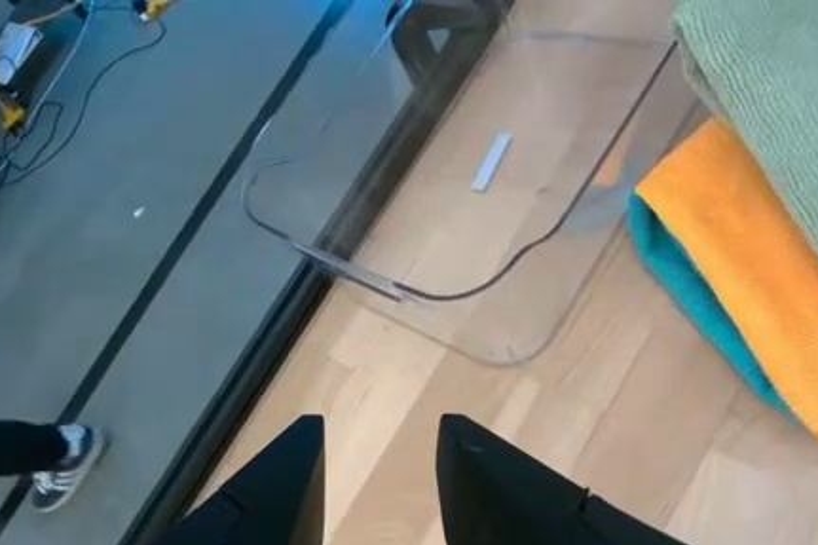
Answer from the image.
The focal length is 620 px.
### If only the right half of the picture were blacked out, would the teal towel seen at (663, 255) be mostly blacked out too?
Yes.

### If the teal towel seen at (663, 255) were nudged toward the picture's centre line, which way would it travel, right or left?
Left.

